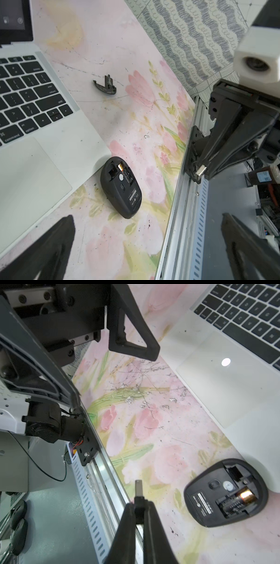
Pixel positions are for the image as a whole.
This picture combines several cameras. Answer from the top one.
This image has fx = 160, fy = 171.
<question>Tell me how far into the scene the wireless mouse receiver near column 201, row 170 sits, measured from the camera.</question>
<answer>16.5 cm</answer>
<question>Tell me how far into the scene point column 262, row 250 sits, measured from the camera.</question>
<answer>6.7 cm</answer>
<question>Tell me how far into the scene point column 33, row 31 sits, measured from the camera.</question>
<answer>27.2 cm</answer>
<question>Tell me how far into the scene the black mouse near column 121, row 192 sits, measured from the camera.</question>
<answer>24.6 cm</answer>
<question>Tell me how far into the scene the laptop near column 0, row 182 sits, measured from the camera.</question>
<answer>18.0 cm</answer>
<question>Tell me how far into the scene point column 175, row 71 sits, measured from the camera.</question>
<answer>68.1 cm</answer>
